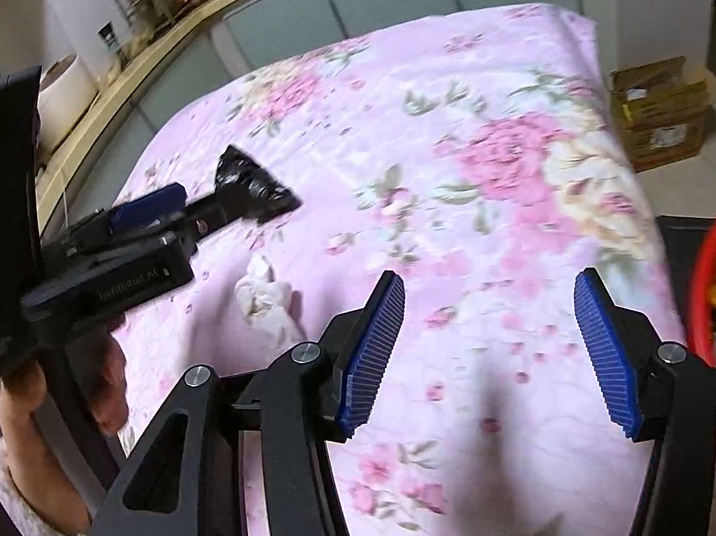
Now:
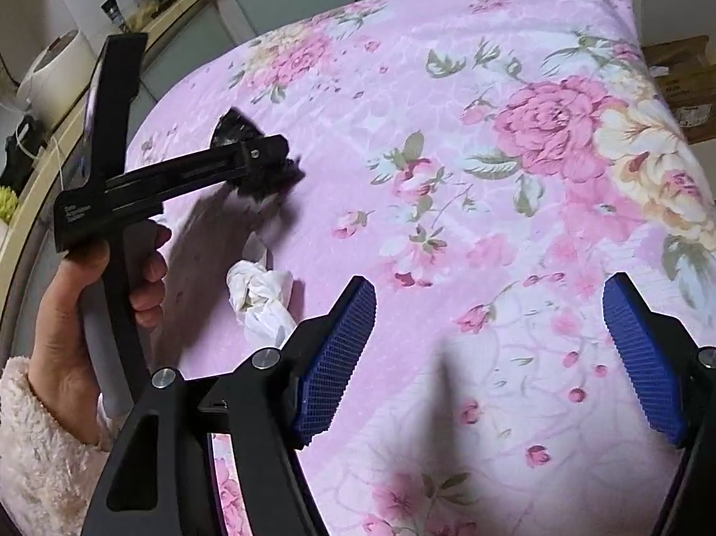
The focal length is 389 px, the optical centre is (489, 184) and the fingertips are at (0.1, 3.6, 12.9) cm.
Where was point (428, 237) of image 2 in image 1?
[404, 253]
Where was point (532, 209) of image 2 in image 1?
[488, 229]
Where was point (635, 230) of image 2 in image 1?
[570, 244]
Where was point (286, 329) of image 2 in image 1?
[286, 329]
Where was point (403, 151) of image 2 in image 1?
[384, 182]
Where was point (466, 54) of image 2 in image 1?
[439, 94]
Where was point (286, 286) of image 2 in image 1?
[286, 294]
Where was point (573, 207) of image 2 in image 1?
[522, 226]
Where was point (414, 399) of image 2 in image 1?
[391, 382]
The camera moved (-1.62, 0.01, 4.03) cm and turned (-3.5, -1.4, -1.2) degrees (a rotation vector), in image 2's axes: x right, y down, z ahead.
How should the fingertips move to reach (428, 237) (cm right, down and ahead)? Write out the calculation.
Same point in image 1: (404, 253)
Lens distortion: too large to triangulate
Depth: about 19.4 cm
Right of the camera = (x - centre x) * depth / focal length = (428 - 489) * 19.4 / 389 = -3.0 cm
Down from the camera = (y - centre y) * depth / focal length = (237 - 184) * 19.4 / 389 = 2.6 cm
Offset = (right, down, depth) - fingertips = (-3.0, 2.6, 19.4) - (0.1, 3.6, 12.9) = (-3.1, -1.0, 6.5) cm
Between the fingers? no
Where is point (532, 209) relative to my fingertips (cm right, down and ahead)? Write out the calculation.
Same point in image 1: (488, 229)
Lens distortion: small
With the camera's turn undone = (488, 229) rotated by (3.5, 1.4, 1.2) degrees = (497, 205)
Disparity in x = 497 - 532 = -35 px
Pixels from centre = 497 - 489 = 8 px
Depth = (focal length * move right - pixels from centre * move ahead) / disparity = (389 * (-1.62) - 8 * 4.03) / (-35) = (-630.18 - 32.24) / (-35) = -662.42 / (-35) = 18.9 cm
Right of the camera = (x - centre x) * depth / focal length = (532 - 489) * 18.9 / 389 = 2.1 cm
Down from the camera = (y - centre y) * depth / focal length = (209 - 184) * 18.9 / 389 = 1.2 cm
Offset = (right, down, depth) - fingertips = (2.1, 1.2, 18.9) - (0.1, 3.6, 12.9) = (2.0, -2.4, 6.0) cm
Between the fingers? no
